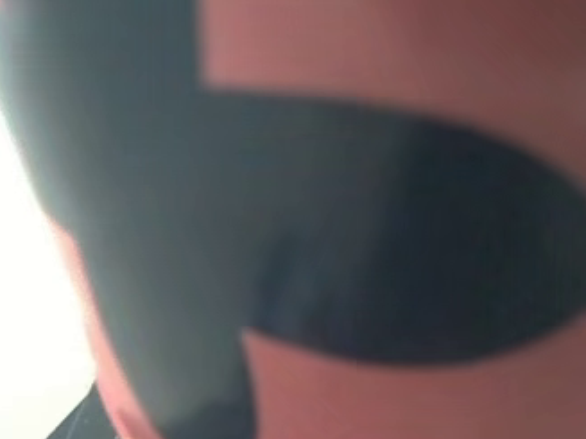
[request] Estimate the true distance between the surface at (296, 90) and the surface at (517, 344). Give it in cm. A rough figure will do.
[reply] approx 2 cm
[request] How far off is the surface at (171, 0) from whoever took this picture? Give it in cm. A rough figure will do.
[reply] Roughly 4 cm.
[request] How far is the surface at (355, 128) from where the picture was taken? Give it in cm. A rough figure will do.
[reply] 4 cm or so.
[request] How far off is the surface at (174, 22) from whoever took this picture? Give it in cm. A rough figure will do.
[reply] Somewhere near 4 cm.
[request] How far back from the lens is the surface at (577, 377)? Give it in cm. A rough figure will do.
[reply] Looks like 4 cm.
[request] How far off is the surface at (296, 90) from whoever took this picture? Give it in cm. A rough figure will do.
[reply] Depth: 4 cm.
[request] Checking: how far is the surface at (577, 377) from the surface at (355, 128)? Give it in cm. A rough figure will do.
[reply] I'd say 2 cm.
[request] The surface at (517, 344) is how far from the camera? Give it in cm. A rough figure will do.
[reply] It's about 4 cm away.
